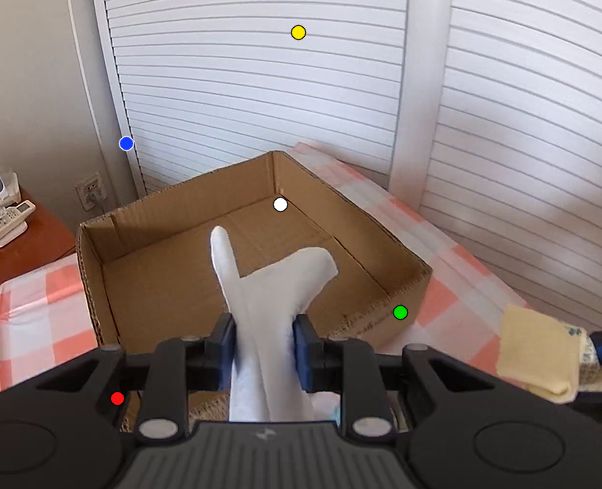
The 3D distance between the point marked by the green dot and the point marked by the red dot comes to 242 mm.
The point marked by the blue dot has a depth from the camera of 904 mm.
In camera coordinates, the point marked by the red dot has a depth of 78 mm.
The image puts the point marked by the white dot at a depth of 453 mm.
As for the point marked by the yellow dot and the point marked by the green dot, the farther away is the point marked by the yellow dot.
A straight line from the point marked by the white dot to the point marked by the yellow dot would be 265 mm long.
